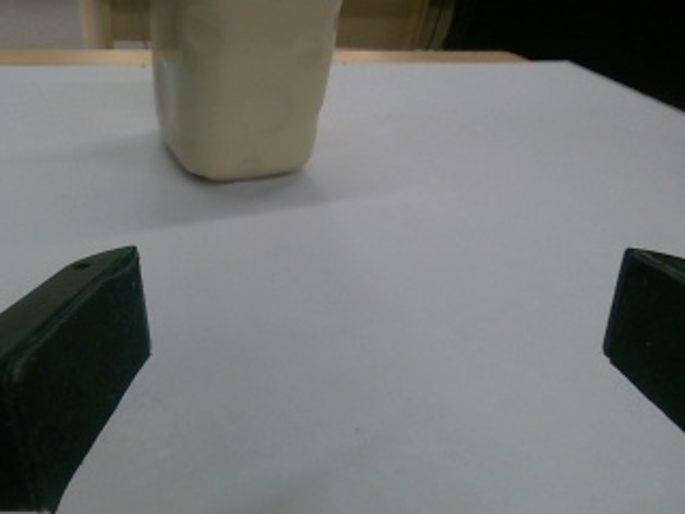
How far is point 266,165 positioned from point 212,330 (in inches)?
4.49

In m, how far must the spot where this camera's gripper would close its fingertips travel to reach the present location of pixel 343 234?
0.14

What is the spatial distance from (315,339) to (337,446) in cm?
4.7

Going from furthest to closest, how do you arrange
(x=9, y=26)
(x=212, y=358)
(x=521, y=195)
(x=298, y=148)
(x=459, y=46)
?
1. (x=9, y=26)
2. (x=459, y=46)
3. (x=521, y=195)
4. (x=298, y=148)
5. (x=212, y=358)

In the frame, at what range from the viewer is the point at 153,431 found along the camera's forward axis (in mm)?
149

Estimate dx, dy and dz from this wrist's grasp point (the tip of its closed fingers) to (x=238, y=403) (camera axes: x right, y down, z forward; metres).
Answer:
(-0.043, 0.050, 0.051)

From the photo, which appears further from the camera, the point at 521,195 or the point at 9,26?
the point at 9,26

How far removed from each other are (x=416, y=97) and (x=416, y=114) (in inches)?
1.77

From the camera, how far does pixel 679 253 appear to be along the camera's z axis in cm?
31.2

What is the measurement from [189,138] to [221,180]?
3.4 centimetres

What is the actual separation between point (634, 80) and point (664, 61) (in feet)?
0.23

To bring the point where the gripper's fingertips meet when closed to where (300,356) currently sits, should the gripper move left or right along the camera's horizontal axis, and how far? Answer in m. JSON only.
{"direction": "left", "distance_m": 0.023}

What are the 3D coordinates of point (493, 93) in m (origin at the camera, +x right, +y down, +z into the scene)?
(0.161, -0.175, 0.501)

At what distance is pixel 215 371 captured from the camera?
171 millimetres

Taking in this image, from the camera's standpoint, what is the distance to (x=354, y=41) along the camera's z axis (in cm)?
183.3

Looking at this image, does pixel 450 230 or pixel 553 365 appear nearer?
pixel 553 365

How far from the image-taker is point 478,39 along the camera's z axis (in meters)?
1.50

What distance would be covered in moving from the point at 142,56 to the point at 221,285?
1.129ft

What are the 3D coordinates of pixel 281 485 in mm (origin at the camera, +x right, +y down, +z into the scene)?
(-19, 72, 145)

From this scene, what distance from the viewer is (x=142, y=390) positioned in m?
0.16

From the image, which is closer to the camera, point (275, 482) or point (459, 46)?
point (275, 482)

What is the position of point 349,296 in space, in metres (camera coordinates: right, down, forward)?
(0.003, 0.018, 0.216)

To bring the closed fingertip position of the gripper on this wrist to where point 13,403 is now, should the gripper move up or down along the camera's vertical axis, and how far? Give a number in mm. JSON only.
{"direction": "down", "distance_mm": 16}

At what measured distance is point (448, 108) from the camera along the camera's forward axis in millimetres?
438

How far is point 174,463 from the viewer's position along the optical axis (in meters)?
0.14

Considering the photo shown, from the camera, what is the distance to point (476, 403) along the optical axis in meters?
0.18

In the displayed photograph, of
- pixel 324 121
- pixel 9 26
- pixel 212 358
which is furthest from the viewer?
pixel 9 26
